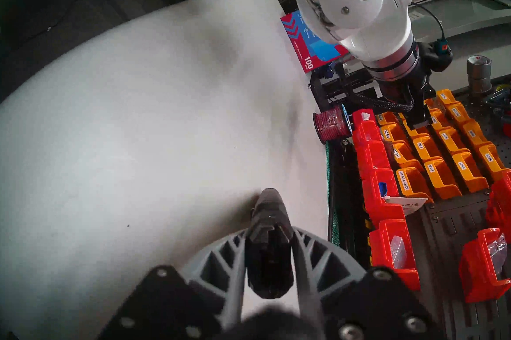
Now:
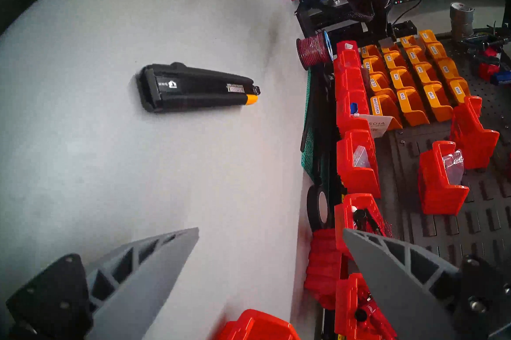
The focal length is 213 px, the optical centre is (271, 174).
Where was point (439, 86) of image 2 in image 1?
[468, 154]
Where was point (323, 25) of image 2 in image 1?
[336, 93]
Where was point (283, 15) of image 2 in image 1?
[299, 93]
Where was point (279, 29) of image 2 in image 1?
[297, 110]
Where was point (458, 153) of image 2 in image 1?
[502, 238]
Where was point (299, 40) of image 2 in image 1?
[315, 114]
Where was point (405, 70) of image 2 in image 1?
[428, 137]
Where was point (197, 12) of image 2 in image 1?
[212, 119]
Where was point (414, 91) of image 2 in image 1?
[442, 161]
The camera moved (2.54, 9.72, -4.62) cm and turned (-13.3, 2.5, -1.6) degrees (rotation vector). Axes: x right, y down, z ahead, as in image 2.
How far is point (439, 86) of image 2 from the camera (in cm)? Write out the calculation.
Match in image 1: (468, 154)
Lens distortion: too large to triangulate
Depth by eye ~ 52.8 cm
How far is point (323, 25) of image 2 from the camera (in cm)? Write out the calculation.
Match in image 1: (336, 93)
Lens distortion: too large to triangulate
Depth by eye ~ 77.4 cm
